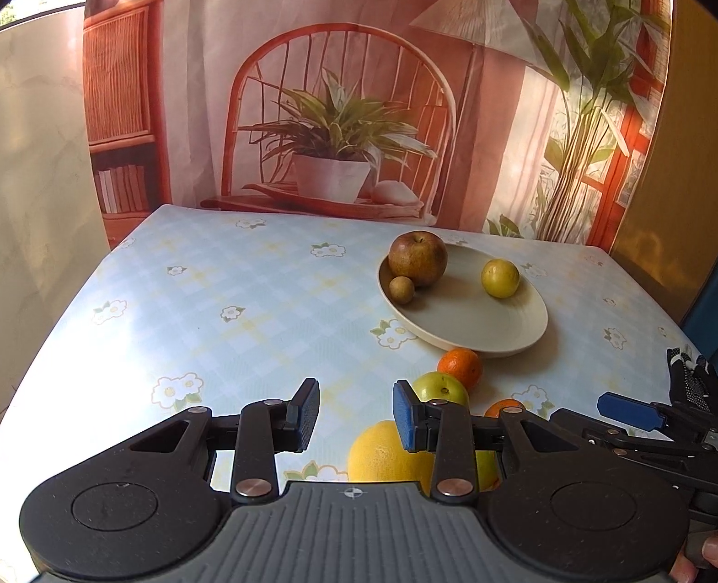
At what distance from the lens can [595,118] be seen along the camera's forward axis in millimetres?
519

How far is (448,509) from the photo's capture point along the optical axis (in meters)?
0.053

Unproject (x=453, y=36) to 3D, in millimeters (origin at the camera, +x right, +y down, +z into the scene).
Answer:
(161, -434, 446)

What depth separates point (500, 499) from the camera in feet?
0.173

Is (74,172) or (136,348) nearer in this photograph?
(136,348)

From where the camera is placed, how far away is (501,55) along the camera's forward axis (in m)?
0.461

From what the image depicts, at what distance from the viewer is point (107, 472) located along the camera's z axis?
0.169ft

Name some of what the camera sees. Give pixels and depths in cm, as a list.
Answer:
- yellow citrus (383,453): 17.7 cm
- mandarin (459,368): 26.0 cm
- small brown fruit (401,290): 34.7 cm
- green apple (440,389): 22.9 cm
- printed backdrop (337,111): 53.0 cm
- yellow lemon (500,278): 36.9 cm

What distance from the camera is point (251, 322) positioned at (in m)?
0.319

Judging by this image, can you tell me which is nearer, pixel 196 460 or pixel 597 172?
pixel 196 460

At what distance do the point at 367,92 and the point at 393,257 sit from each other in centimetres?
33.3

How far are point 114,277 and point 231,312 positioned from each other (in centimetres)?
18.4

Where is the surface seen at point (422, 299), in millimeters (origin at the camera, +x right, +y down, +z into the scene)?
(70, 9, 373)

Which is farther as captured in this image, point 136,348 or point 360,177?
point 360,177

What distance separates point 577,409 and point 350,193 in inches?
20.12

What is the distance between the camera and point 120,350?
10.43 inches

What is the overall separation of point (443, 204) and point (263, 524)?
665 millimetres

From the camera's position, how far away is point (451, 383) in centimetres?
23.3
